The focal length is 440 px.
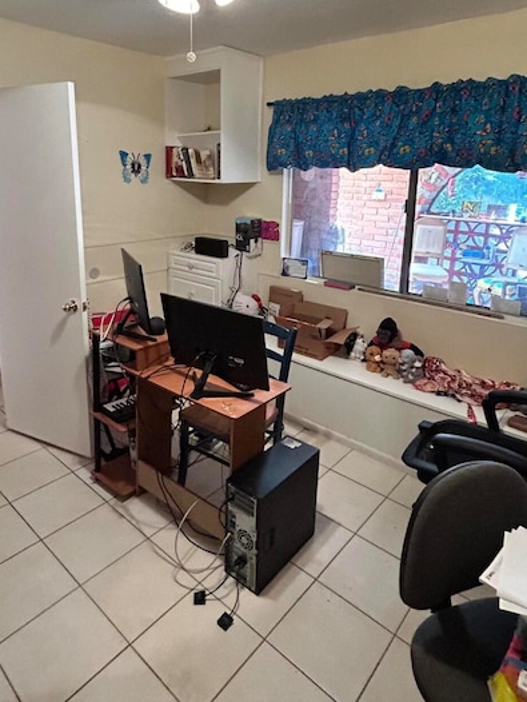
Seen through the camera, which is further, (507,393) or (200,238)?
(200,238)

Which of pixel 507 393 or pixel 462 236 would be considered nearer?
pixel 507 393

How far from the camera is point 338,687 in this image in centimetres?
173

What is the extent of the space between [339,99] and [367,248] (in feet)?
3.34

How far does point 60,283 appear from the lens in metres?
2.37

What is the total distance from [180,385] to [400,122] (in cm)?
202

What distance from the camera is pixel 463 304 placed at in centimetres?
275

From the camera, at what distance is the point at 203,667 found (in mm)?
1738

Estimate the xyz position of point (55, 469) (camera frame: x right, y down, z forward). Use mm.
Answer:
(-1214, 640, 2639)

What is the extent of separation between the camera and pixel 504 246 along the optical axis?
8.41 ft

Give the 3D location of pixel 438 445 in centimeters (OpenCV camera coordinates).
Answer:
(69, 34, 190)

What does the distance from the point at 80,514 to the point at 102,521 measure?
0.41 ft

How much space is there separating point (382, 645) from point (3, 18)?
3555 millimetres

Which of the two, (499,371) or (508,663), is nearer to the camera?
(508,663)

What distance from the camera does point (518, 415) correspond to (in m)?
2.45

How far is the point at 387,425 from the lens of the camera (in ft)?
9.07

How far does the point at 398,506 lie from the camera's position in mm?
2548

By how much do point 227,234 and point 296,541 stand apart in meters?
2.41

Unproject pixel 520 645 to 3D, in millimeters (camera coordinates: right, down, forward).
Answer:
(486, 540, 993)

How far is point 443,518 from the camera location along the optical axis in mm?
1241

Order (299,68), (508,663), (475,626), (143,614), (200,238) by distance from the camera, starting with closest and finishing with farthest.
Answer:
(508,663), (475,626), (143,614), (299,68), (200,238)

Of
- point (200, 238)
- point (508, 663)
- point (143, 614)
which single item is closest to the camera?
point (508, 663)

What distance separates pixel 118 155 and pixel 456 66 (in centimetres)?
231
